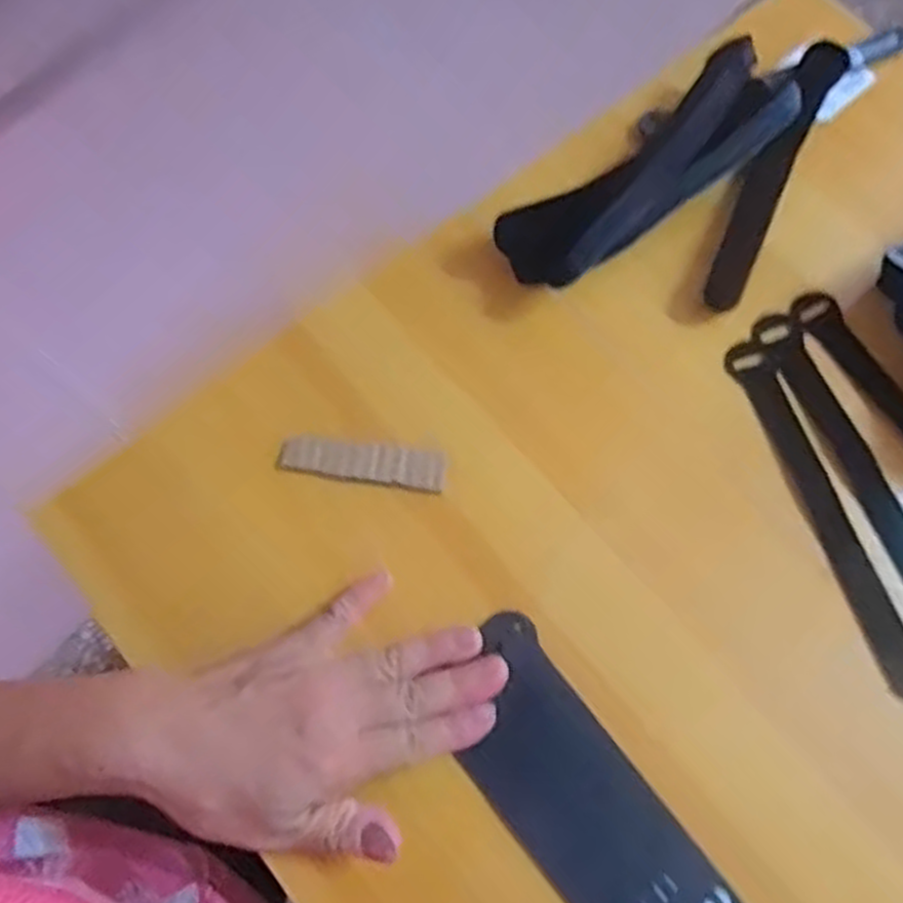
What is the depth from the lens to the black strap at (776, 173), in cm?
47.6
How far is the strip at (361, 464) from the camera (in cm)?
42.5
